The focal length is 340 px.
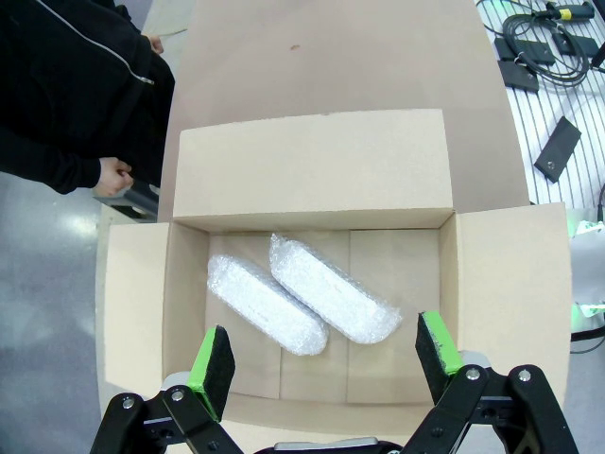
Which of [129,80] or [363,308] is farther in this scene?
[129,80]

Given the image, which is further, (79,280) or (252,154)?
(79,280)

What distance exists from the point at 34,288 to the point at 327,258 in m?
2.257

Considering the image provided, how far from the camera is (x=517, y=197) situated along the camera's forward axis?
0.434 metres

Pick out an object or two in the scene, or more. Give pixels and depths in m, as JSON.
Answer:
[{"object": "cardboard box", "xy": [312, 180], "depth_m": 0.389}]

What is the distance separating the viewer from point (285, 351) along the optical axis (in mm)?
464

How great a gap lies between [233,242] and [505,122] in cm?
46.4

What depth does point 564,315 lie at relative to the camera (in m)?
0.270

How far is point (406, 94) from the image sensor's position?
0.496 m

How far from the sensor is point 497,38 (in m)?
0.615

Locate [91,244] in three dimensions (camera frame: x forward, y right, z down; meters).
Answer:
(1.693, -1.198, 0.081)

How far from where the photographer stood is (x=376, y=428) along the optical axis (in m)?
0.343

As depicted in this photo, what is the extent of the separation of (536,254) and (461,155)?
0.705ft

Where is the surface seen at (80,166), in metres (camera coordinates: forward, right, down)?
(0.588, -0.450, -0.129)

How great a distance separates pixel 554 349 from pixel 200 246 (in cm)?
47.6

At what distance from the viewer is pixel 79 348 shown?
1.594 m

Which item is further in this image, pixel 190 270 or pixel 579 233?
pixel 579 233

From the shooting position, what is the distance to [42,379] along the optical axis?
163.1cm
